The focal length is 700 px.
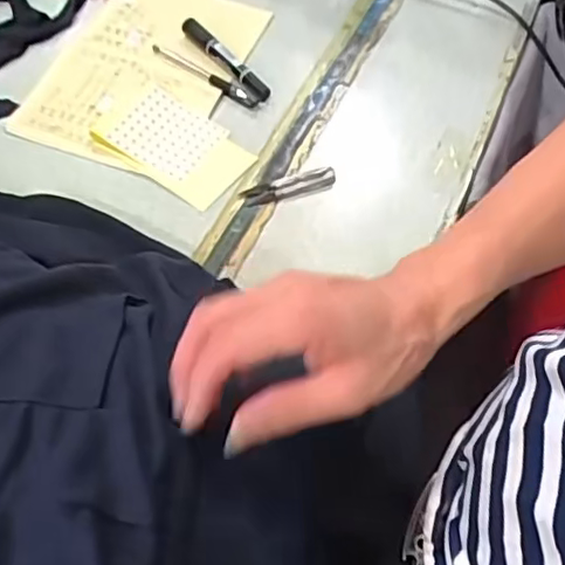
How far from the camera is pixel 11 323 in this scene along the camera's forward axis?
1.363 feet

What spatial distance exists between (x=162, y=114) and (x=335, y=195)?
204 millimetres

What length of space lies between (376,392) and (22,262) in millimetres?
289

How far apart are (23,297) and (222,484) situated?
17.4 cm

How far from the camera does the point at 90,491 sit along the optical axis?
35.2 centimetres

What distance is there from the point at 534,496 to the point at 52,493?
229 mm

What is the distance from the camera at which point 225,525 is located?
1.226ft

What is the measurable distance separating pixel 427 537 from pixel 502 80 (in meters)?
0.569

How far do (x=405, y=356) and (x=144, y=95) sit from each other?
511mm

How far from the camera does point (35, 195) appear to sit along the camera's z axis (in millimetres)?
669

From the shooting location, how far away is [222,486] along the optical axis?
391 millimetres

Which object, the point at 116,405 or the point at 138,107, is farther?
the point at 138,107

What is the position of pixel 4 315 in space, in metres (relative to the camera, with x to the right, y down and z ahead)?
(-0.164, 0.019, 0.421)

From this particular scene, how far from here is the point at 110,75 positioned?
776 mm

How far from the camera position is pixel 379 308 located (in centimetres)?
35.4

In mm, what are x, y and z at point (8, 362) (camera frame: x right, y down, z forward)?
(-150, 44, 389)

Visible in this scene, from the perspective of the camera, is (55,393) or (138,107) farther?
(138,107)

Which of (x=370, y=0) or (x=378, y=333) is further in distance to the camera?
(x=370, y=0)

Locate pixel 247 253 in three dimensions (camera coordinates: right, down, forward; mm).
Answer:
(-33, -27, 659)

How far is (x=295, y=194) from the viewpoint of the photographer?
0.701m

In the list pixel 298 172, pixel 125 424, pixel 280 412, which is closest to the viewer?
pixel 280 412

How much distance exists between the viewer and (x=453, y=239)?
1.264 ft

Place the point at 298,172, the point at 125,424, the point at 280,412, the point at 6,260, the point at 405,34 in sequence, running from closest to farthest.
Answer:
the point at 280,412, the point at 125,424, the point at 6,260, the point at 298,172, the point at 405,34
